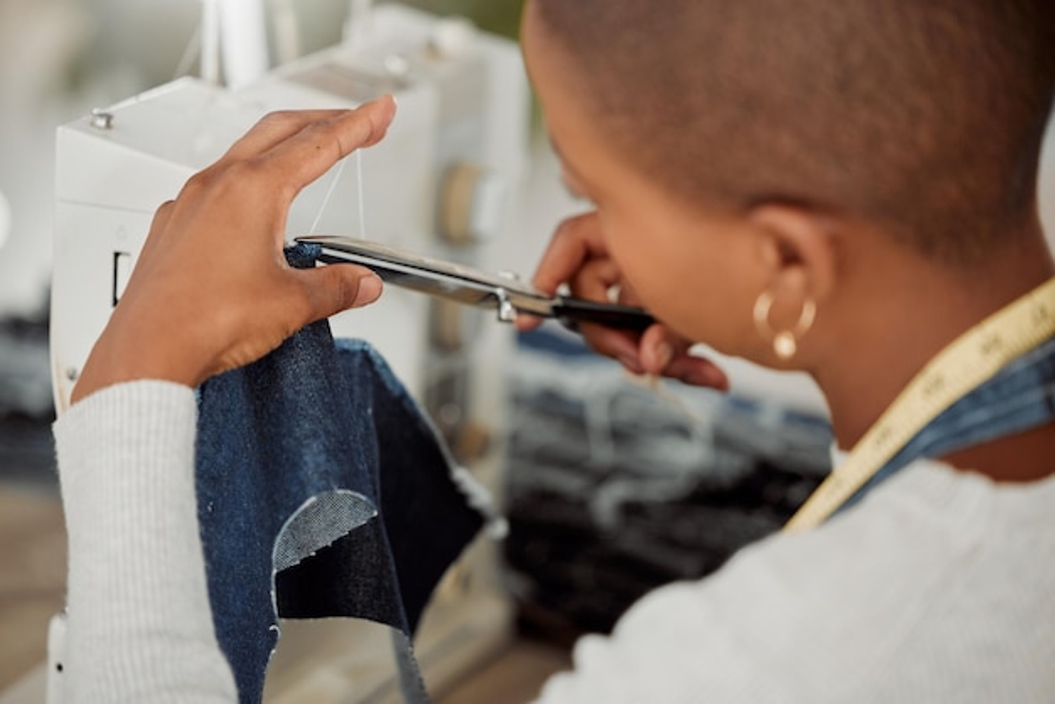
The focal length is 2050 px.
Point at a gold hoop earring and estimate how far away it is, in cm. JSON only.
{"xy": [784, 336], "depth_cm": 78.8}
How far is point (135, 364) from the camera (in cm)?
77.1
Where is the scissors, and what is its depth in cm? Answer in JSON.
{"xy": [474, 285], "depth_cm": 92.2}
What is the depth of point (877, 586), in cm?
72.5
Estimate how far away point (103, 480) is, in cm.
76.4
